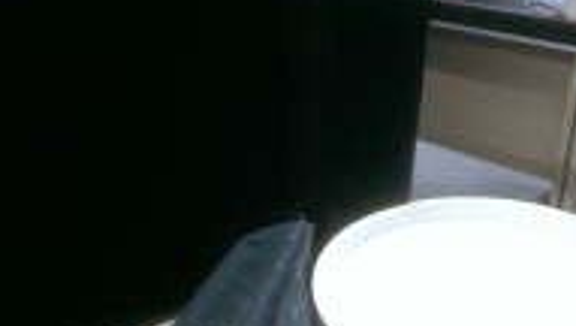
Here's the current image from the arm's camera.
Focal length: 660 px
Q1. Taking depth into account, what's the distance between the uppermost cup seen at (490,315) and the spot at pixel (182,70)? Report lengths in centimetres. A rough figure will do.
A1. About 115 centimetres

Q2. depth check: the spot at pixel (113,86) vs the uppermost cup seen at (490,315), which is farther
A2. The spot at pixel (113,86)

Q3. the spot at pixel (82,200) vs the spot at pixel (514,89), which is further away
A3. The spot at pixel (514,89)

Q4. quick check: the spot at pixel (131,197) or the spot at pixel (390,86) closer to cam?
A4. The spot at pixel (131,197)

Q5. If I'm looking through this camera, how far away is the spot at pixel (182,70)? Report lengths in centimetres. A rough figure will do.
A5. About 120 centimetres

